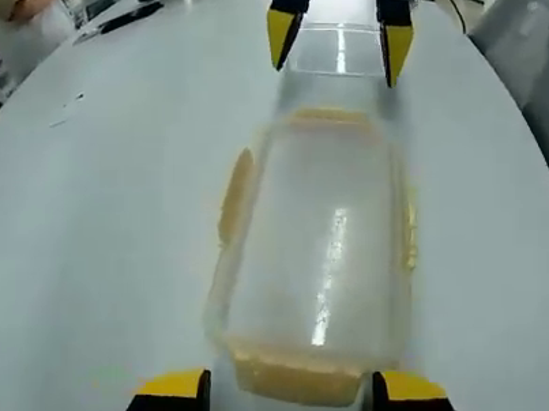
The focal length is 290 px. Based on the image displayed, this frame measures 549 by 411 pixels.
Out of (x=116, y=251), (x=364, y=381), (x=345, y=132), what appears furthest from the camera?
(x=345, y=132)

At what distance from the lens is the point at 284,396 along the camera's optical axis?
4.84 inches

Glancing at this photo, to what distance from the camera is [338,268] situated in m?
0.157

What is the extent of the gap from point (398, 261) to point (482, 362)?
0.082m

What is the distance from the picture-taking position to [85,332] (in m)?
0.155

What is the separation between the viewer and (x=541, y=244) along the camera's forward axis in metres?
0.143

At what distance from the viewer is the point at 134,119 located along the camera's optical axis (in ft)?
0.894

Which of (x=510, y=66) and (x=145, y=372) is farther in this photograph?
(x=510, y=66)

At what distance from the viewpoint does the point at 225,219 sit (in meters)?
0.185

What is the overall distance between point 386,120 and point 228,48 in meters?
0.229

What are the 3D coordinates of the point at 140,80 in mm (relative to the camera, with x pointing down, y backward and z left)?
(-166, -323, 174)

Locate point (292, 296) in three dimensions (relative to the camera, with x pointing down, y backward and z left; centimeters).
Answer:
(4.9, -15.2, -0.9)

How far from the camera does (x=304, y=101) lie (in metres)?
0.244

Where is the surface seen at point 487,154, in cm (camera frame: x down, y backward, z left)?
(-4.9, -19.2, -17.6)

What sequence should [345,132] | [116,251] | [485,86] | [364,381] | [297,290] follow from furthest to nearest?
1. [485,86]
2. [345,132]
3. [116,251]
4. [297,290]
5. [364,381]

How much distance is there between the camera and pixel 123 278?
0.173m

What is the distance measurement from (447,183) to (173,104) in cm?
26.0

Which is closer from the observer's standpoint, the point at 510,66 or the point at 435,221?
the point at 435,221

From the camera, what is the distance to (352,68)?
269 mm

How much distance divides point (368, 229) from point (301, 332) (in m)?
0.073

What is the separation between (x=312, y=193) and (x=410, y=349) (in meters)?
0.112

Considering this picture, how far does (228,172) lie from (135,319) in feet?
0.394

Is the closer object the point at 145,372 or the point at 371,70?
the point at 145,372
